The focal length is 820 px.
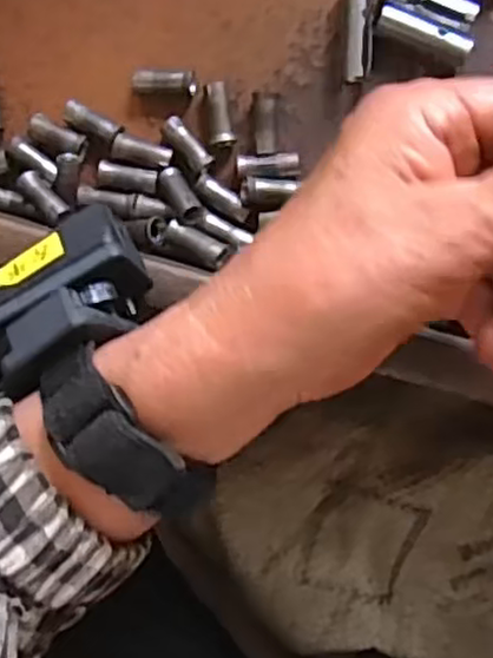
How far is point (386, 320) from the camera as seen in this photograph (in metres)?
0.22

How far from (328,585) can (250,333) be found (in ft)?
0.53

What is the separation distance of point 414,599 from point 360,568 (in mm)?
31

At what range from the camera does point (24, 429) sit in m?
0.24

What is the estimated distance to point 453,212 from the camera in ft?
0.70

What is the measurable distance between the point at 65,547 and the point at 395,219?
132 millimetres

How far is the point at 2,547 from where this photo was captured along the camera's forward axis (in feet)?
0.77

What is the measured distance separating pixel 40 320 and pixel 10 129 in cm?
12.7

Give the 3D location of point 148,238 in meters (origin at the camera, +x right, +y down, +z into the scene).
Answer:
(-0.039, -0.036, 0.319)

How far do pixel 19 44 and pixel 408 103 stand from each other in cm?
18.6

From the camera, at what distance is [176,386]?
0.750ft

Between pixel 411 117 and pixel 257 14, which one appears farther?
pixel 257 14

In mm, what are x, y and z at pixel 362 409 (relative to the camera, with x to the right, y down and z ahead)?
(48, 33, 353)

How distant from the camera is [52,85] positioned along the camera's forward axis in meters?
0.33

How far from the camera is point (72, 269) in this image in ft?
0.82

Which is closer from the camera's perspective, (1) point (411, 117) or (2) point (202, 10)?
(1) point (411, 117)

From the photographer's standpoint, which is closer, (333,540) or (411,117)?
(411,117)

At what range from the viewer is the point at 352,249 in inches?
8.45

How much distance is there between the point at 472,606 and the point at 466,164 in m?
0.20

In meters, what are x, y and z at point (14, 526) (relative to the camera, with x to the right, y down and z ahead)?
(-0.067, 0.056, 0.235)

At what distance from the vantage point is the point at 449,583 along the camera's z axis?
346 millimetres
